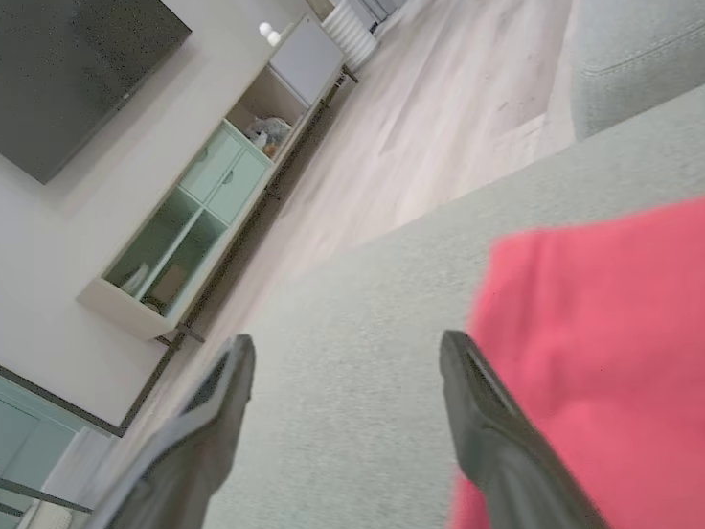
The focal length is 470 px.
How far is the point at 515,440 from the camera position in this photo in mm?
73

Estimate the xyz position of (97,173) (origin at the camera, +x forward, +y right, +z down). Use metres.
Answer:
(2.170, -1.170, -0.413)

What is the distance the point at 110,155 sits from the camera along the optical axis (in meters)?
2.231

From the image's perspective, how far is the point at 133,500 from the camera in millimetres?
63

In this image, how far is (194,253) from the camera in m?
2.225

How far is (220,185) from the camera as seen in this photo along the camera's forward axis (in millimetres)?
2203

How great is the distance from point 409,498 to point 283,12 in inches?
136.05

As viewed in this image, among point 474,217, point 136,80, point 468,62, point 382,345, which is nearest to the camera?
point 382,345

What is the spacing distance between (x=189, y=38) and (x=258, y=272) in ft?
4.871

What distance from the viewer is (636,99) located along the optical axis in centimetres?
40.0

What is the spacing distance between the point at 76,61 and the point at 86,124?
0.983ft

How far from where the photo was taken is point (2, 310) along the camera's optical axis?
182.0 centimetres

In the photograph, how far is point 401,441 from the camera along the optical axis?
22.6cm

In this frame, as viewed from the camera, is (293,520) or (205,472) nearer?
(205,472)

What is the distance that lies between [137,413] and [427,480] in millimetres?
2163

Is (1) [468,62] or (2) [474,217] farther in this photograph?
(1) [468,62]

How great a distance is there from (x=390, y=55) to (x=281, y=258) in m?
1.528

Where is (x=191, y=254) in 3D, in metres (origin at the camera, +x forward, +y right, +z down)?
(2.213, -0.758, -0.045)

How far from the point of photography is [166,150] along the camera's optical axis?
240.7 cm

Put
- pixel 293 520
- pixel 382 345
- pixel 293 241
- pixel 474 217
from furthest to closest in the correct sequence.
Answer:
1. pixel 293 241
2. pixel 474 217
3. pixel 382 345
4. pixel 293 520

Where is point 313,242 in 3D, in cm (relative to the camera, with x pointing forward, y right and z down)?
(175.9, -14.4, -7.7)

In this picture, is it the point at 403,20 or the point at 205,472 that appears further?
the point at 403,20

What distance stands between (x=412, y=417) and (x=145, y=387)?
7.014ft
